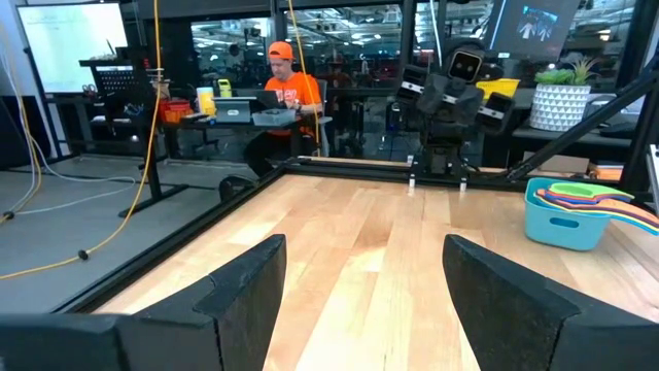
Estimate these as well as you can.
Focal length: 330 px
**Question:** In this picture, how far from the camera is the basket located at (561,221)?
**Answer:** 1.5 feet

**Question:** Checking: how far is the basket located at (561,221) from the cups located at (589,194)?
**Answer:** 0.2 feet

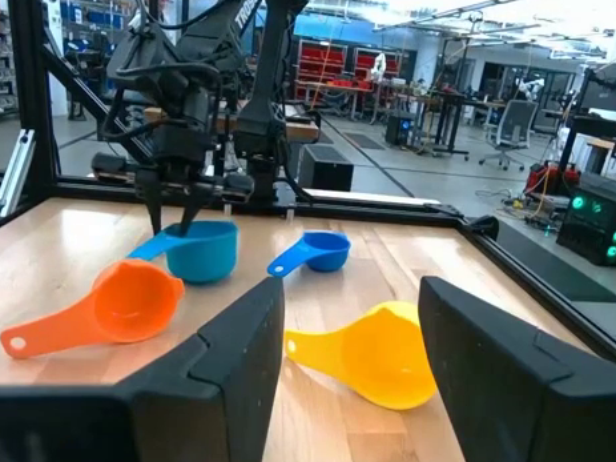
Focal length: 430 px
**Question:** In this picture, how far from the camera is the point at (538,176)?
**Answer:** 14.5 feet

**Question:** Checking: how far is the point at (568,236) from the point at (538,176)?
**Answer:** 3.4 feet

